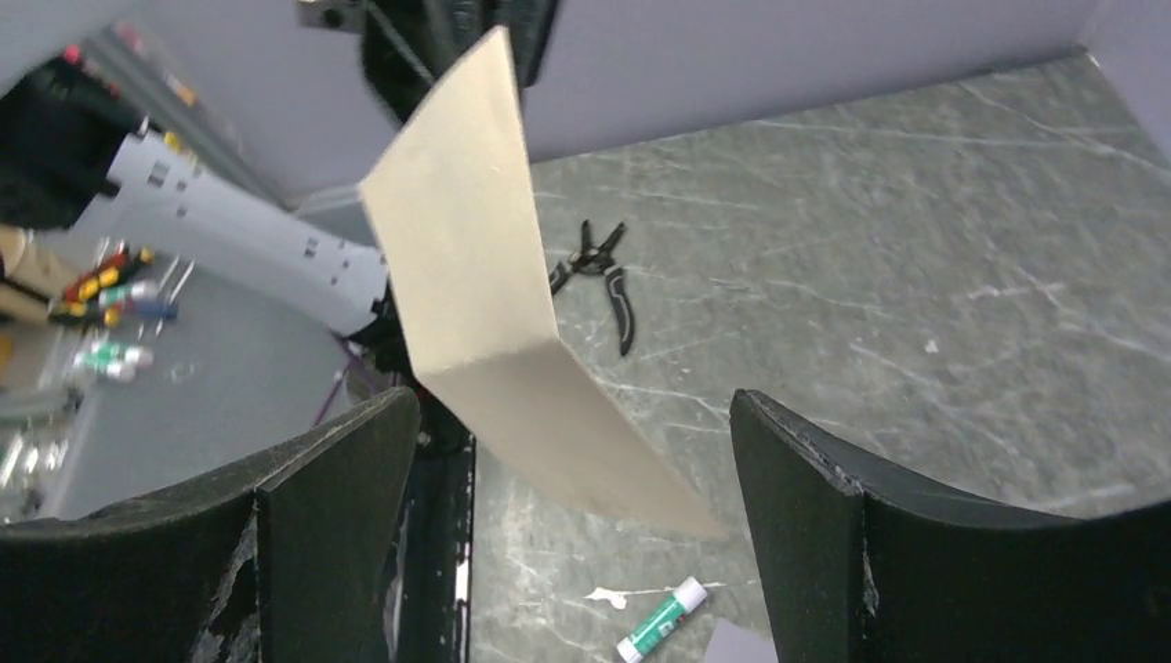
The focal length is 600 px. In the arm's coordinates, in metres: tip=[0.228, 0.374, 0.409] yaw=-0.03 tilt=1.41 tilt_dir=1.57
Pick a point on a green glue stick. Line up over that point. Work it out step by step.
Green glue stick: pixel (689, 594)
Where the gripper would land: (580, 417)
Offset right in the picture ≈ 0.004 m
Offset up in the picture ≈ 0.000 m
Picture right, in the arm's axes = (cos(yaw), sin(yaw)) = (cos(-0.03), sin(-0.03)) = (1.000, -0.030)
Picture up, in the arm's axes = (-sin(yaw), cos(yaw)) = (0.030, 1.000)
Move = offset right × picture right + offset up × picture up = 0.004 × (1.000, -0.030) + 0.000 × (0.030, 1.000) = (0.004, 0.000) m
New position = tip + move = (0.228, 0.374) + (0.004, 0.000) = (0.232, 0.374) m
Distance to move = √(0.004² + 0.000²) = 0.004 m
Already lined up (within 0.02 m)? 0.004 < 0.02, so yes
